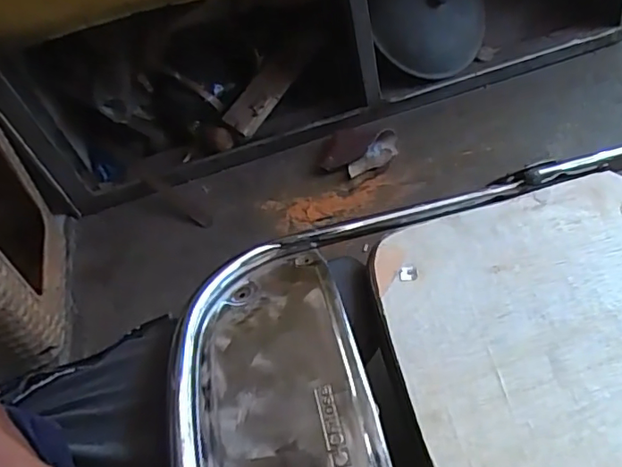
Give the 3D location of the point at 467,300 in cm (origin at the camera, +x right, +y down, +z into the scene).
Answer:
(16.8, 7.0, 55.9)

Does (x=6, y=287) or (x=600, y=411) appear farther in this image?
(x=6, y=287)

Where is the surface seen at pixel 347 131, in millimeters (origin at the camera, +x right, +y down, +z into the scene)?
(75, -203, 1057)

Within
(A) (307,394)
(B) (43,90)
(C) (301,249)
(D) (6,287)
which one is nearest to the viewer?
(A) (307,394)

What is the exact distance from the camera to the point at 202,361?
1.657 ft

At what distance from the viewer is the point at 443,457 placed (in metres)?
0.487

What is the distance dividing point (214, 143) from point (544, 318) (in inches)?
27.66

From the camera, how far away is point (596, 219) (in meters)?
0.600

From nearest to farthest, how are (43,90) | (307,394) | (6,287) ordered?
(307,394) < (6,287) < (43,90)

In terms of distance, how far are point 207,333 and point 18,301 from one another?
1.155 ft

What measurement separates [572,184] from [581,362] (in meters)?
0.219

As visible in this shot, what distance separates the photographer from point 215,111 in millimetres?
1032

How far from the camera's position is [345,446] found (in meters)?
0.450

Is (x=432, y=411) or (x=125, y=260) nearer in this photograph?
(x=432, y=411)

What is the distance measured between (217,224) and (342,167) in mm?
245

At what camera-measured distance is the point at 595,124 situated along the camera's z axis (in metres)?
1.002

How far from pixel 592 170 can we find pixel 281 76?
24.53 inches

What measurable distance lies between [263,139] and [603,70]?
752mm

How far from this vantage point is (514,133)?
101.9 cm

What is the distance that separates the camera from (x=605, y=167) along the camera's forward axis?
0.632 meters

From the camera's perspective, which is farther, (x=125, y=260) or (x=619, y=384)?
(x=125, y=260)

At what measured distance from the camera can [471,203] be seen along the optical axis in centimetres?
62.5

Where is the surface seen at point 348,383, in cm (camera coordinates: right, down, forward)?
(3.5, 12.7, 47.3)
